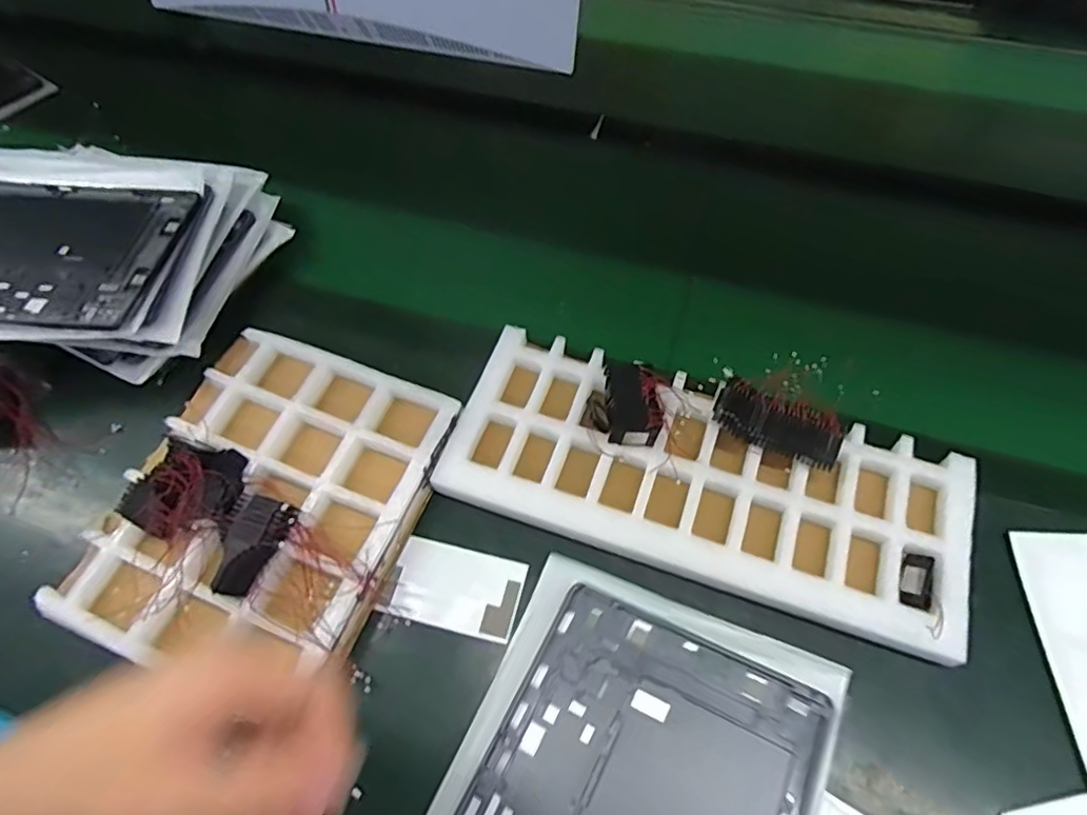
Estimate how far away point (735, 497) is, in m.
0.450
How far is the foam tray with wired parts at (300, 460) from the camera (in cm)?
45.9
